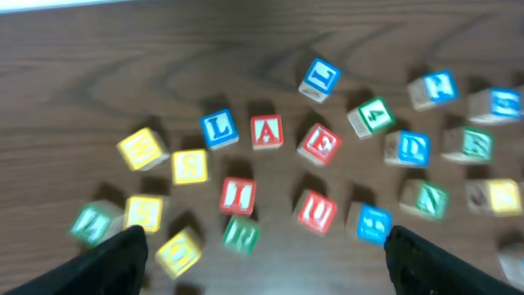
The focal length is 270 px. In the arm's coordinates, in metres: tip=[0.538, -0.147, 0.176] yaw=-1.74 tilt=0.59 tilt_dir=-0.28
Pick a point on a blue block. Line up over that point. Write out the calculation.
Blue block: at (219, 129)
Going straight down, the gripper lands at: (250, 205)
Error right in the image ≈ -0.031 m
Error up in the image ≈ 0.071 m
Image right, in the arm's axes = (cos(yaw), sin(yaw)) = (cos(-1.74), sin(-1.74)) = (-0.168, -0.986)
Image up, in the arm's axes = (-sin(yaw), cos(yaw)) = (0.986, -0.168)
Move = error right · image right + error up · image up = -0.031 · (-0.168, -0.986) + 0.071 · (0.986, -0.168) = (0.075, 0.019) m
Target = tip + move = (0.538, -0.147) + (0.075, 0.019) = (0.613, -0.128) m
Distance to move = √(0.075² + 0.019²) = 0.077 m
Lined up to begin with (within 0.02 m)? 0.077 ≥ 0.02, so no
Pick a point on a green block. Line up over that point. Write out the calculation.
Green block: at (242, 230)
Going straight down, the gripper lands at: (250, 205)
Error right in the image ≈ -0.007 m
Error up in the image ≈ -0.024 m
Image right, in the arm's axes = (cos(yaw), sin(yaw)) = (cos(-1.74), sin(-1.74)) = (-0.168, -0.986)
Image up, in the arm's axes = (-sin(yaw), cos(yaw)) = (0.986, -0.168)
Move = error right · image right + error up · image up = -0.007 · (-0.168, -0.986) + (-0.024) · (0.986, -0.168) = (-0.022, 0.011) m
Target = tip + move = (0.538, -0.147) + (-0.022, 0.011) = (0.516, -0.136) m
Distance to move = √((-0.022)² + 0.011²) = 0.025 m
Lined up to begin with (within 0.02 m)? 0.025 ≥ 0.02, so no
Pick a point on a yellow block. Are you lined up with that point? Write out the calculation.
Yellow block: at (190, 160)
Going straight down, the gripper lands at: (250, 205)
Error right in the image ≈ -0.058 m
Error up in the image ≈ 0.042 m
Image right, in the arm's axes = (cos(yaw), sin(yaw)) = (cos(-1.74), sin(-1.74)) = (-0.168, -0.986)
Image up, in the arm's axes = (-sin(yaw), cos(yaw)) = (0.986, -0.168)
Move = error right · image right + error up · image up = -0.058 · (-0.168, -0.986) + 0.042 · (0.986, -0.168) = (0.051, 0.050) m
Target = tip + move = (0.538, -0.147) + (0.051, 0.050) = (0.589, -0.097) m
Distance to move = √(0.051² + 0.050²) = 0.071 m
Lined up (within 0.02 m)? 0.071 ≥ 0.02, so no
